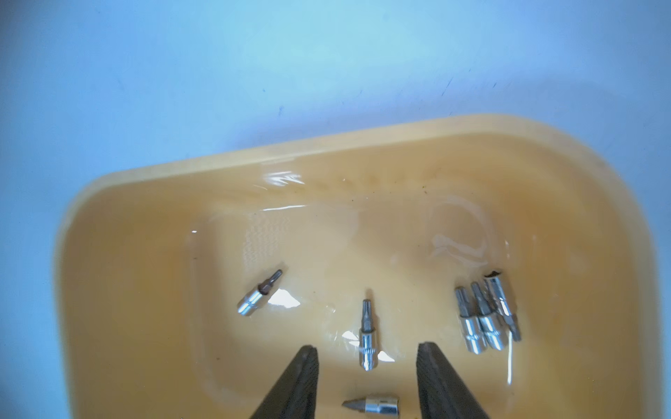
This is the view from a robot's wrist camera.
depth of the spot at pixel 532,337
5.1 in
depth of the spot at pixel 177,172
4.2 in
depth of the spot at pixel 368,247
5.7 in
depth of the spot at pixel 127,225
5.7 in
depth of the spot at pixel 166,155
7.1 in
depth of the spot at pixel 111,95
7.5 in
